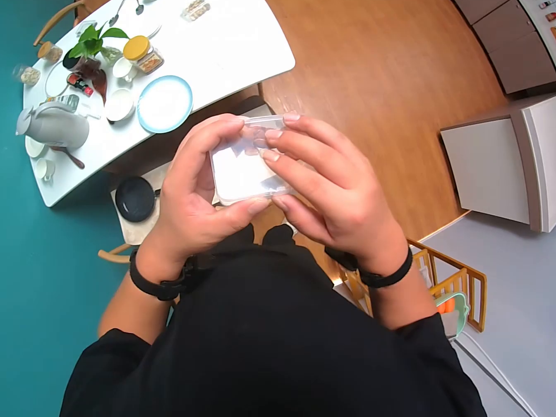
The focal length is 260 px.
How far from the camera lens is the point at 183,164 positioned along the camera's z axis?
19.4 centimetres

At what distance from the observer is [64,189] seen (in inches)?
29.94

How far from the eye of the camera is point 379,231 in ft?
0.761

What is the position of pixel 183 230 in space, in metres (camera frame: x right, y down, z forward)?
(-0.087, 0.019, 0.222)

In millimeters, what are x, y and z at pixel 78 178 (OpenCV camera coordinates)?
(-771, -135, 764)

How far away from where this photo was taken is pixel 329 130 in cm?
20.7

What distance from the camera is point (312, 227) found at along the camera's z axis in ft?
0.721

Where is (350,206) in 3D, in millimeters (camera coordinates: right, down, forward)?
(58, -2, 197)

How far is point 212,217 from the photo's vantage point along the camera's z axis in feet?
0.698

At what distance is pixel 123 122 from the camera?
74.4 cm

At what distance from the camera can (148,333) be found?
0.291 m

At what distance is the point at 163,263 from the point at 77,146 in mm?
873

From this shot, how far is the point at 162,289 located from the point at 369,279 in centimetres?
25.4

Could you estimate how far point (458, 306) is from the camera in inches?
26.25
